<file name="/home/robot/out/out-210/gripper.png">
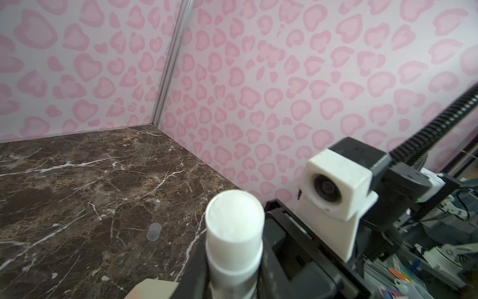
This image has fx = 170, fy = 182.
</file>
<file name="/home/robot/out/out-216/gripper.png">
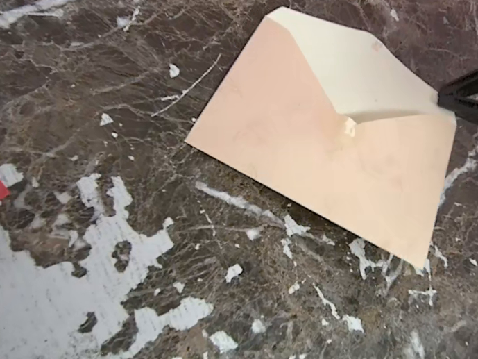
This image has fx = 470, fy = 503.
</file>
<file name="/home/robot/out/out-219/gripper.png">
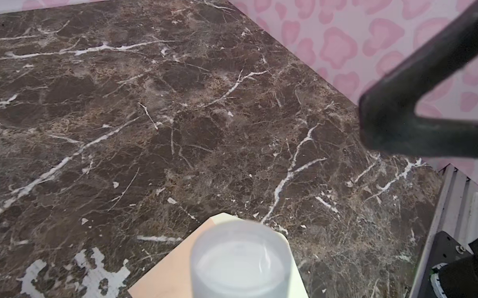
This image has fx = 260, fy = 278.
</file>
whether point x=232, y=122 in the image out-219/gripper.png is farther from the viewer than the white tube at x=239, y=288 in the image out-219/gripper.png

yes

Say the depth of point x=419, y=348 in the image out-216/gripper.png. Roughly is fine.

I'd estimate 11 in.

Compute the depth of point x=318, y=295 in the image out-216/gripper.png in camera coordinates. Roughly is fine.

Estimated at 11 in.

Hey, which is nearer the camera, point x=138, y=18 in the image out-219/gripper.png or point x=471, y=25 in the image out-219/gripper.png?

Point x=471, y=25 in the image out-219/gripper.png is closer.

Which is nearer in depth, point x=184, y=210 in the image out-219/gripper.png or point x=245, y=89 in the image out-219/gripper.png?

Point x=184, y=210 in the image out-219/gripper.png, it seems.

